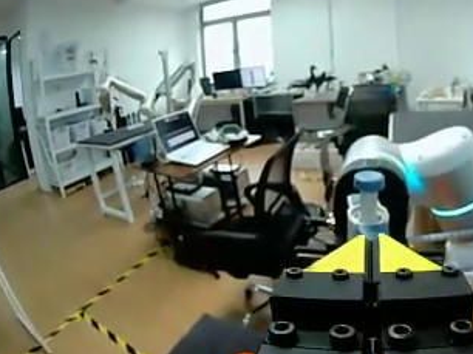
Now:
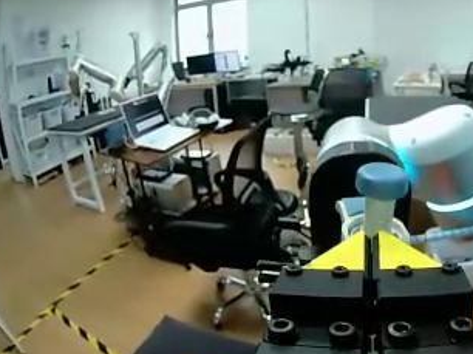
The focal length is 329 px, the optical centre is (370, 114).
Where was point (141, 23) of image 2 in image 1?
[168, 40]
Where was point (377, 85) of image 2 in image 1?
[401, 100]
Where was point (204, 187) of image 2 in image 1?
[233, 200]
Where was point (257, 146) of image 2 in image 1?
[286, 161]
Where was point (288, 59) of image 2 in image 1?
[313, 75]
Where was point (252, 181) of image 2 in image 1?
[282, 195]
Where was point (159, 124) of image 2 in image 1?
[190, 140]
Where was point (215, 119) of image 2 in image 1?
[244, 135]
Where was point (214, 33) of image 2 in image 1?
[239, 49]
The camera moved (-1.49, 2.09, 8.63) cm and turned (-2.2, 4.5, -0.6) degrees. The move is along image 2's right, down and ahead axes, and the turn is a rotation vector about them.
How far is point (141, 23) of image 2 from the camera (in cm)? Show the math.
Match in image 1: (168, 40)
Lens distortion: too large to triangulate
Estimated depth ≈ 456.9 cm
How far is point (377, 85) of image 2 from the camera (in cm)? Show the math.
Match in image 1: (401, 100)
Lens distortion: small
Corrected for the turn = (401, 100) rotated by (2.2, -4.5, 0.6) degrees = (375, 88)
Shift in y = 88 − 85 = 3 px, too small to triangulate
Estimated depth ≈ 472.4 cm
